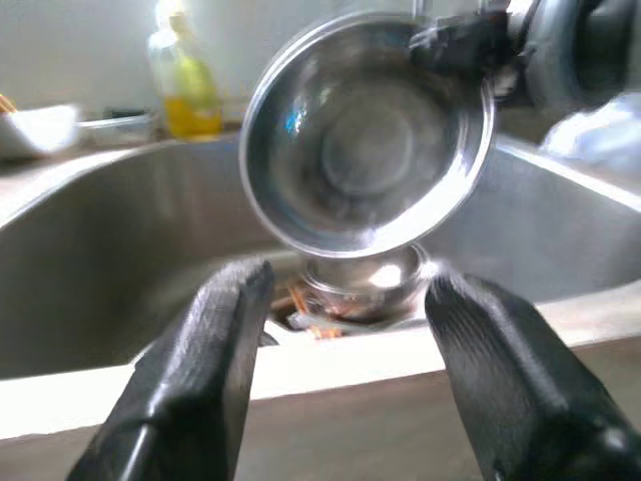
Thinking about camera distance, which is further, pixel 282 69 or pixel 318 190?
pixel 318 190

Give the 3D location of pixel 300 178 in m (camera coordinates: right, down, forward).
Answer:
(-0.015, -0.042, 0.271)

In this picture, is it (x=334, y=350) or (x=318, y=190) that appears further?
(x=318, y=190)

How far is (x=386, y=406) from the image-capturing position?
12.4cm

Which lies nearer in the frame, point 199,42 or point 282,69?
point 282,69

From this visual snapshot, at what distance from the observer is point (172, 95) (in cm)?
52.3

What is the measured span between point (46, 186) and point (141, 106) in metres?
0.237

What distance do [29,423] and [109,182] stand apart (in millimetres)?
392

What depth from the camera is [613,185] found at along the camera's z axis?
288 mm

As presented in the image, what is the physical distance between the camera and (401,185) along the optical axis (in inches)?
10.63

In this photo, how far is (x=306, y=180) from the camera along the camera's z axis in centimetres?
27.2

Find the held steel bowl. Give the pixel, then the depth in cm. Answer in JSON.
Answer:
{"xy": [365, 130], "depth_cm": 27.1}

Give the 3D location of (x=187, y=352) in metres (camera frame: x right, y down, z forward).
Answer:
(-0.021, 0.017, 0.064)

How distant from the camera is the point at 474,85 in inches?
8.59

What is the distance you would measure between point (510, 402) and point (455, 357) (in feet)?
0.073

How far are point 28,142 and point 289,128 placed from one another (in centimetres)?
39.3

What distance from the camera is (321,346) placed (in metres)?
0.151

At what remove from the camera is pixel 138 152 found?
0.504m
